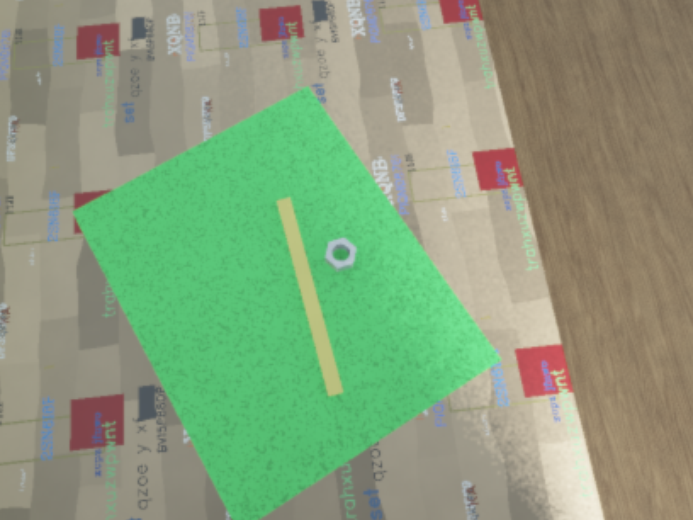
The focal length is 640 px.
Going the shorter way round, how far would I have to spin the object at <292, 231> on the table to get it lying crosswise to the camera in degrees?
74°
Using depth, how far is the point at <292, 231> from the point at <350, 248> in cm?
8.6 cm
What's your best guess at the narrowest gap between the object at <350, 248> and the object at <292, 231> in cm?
2.4 cm
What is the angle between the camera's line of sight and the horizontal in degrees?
73°
